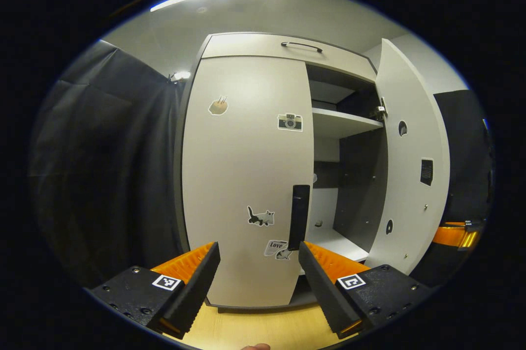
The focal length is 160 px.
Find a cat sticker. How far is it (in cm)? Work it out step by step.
Position in the image: (260, 217)
Opposite edges: (248, 215), (274, 220)
Apparent span = √((274 − 248)² + (220 − 215)²) = 26 px
True span ≈ 5.0 cm
Distance from the camera = focal length × true span ÷ apparent span = 160 × 5.0 ÷ 26 = 30.8 cm
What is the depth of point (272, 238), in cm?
28.9
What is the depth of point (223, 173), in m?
0.273
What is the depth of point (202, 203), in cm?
27.2
